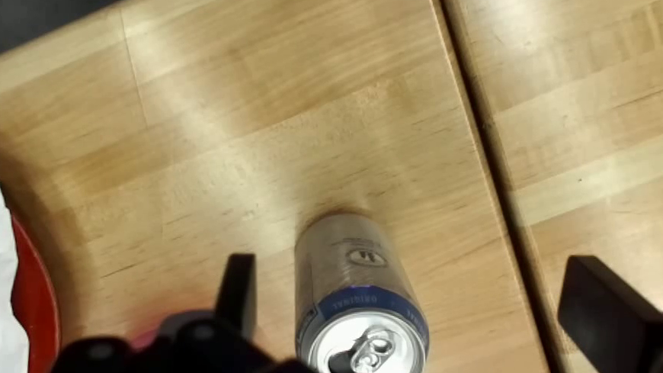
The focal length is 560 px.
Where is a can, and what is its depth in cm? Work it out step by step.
Location: (363, 329)
Edge pixels: (296, 311), (421, 311)
Size in the image = 421 - 296 = 125 px
Real size ≈ 6.1 cm
Distance from the camera = focal length × real size / size in the image = 560 × 6.1 / 125 = 27.3 cm
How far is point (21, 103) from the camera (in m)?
0.34
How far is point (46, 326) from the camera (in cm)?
35.7
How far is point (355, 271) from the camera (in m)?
0.28
